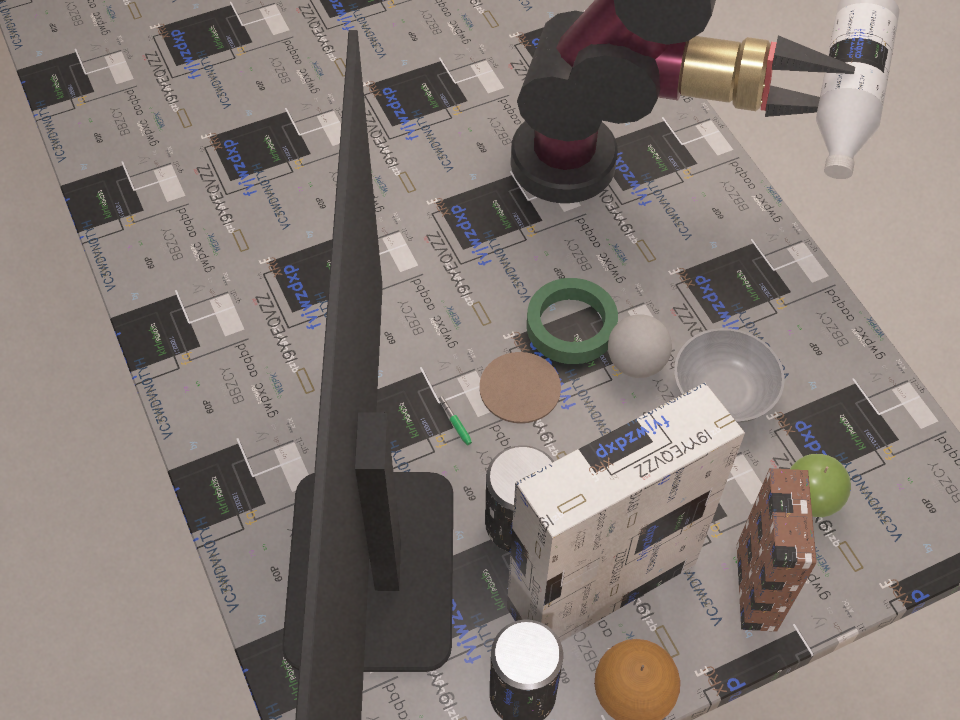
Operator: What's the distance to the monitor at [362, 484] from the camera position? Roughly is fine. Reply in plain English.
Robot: Looking through the camera, the monitor at [362, 484] is about 1.1 m away.
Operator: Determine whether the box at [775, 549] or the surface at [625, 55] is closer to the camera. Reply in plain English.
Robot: Between the surface at [625, 55] and the box at [775, 549], the nearer to the camera turns out to be the box at [775, 549].
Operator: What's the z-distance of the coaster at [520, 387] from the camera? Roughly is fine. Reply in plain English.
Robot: The coaster at [520, 387] has a depth from the camera of 1.4 m.
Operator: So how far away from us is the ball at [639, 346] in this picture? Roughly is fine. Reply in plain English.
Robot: The ball at [639, 346] appears at a camera distance of 1.4 m.
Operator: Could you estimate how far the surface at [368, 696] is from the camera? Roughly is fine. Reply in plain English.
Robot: The surface at [368, 696] appears at a camera distance of 1.3 m.
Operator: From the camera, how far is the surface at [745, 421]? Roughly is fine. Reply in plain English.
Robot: From where the picture was taken, the surface at [745, 421] is about 1.4 m away.
